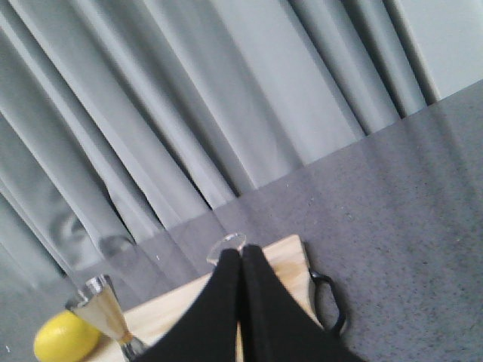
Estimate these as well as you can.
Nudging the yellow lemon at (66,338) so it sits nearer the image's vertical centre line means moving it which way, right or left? right
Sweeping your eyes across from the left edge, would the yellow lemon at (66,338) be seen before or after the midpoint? before
